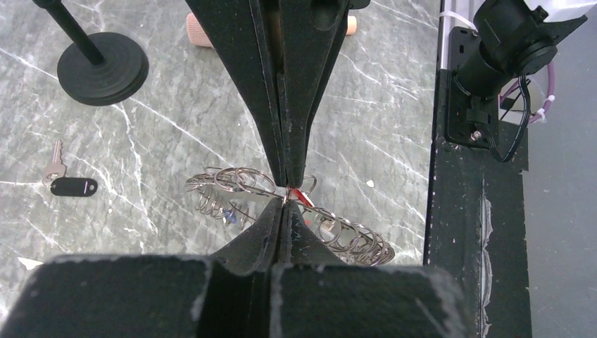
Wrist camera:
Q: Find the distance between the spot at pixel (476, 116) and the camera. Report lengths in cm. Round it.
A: About 40 cm from the camera.
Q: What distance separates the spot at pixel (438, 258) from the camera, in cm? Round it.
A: Depth: 35 cm.
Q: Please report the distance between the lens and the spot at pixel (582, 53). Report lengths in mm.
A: Close to 469 mm.
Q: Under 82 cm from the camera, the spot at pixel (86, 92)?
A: Yes.
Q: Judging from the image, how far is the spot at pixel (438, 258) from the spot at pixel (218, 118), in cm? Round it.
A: roughly 32 cm
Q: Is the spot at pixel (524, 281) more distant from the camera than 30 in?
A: No.
